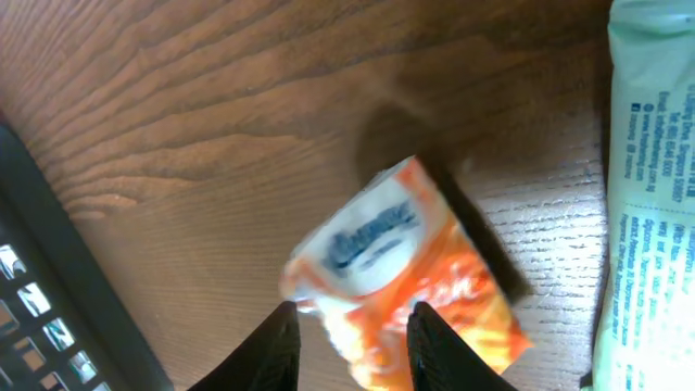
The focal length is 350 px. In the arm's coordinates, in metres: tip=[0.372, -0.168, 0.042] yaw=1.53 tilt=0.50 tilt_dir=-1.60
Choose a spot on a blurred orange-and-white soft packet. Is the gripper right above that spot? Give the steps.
Blurred orange-and-white soft packet: pixel (404, 273)
Going straight down, the gripper lands at: (375, 283)
Error right in the image ≈ 0.007 m
Error up in the image ≈ 0.003 m
Image right, in the arm's axes = (cos(yaw), sin(yaw)) = (cos(1.53), sin(1.53)) = (0.041, 0.999)
Image up, in the arm's axes = (-sin(yaw), cos(yaw)) = (-0.999, 0.041)
Move = error right × image right + error up × image up = 0.007 × (0.041, 0.999) + 0.003 × (-0.999, 0.041) = (-0.003, 0.007) m
Goal = tip + move = (0.372, -0.168) + (-0.003, 0.007) = (0.369, -0.161) m
Distance to move = √((-0.003)² + 0.007²) = 0.008 m
Lined up (within 0.02 m)? 0.008 < 0.02, so yes
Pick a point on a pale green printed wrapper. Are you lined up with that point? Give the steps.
Pale green printed wrapper: pixel (652, 196)
Going straight down, the gripper lands at: (375, 283)
Error right in the image ≈ 0.058 m
Error up in the image ≈ 0.040 m
Image right, in the arm's axes = (cos(yaw), sin(yaw)) = (cos(1.53), sin(1.53)) = (0.041, 0.999)
Image up, in the arm's axes = (-sin(yaw), cos(yaw)) = (-0.999, 0.041)
Move = error right × image right + error up × image up = 0.058 × (0.041, 0.999) + 0.040 × (-0.999, 0.041) = (-0.038, 0.060) m
Goal = tip + move = (0.372, -0.168) + (-0.038, 0.060) = (0.334, -0.108) m
Distance to move = √((-0.038)² + 0.060²) = 0.071 m
Lined up (within 0.02 m)? 0.071 ≥ 0.02, so no
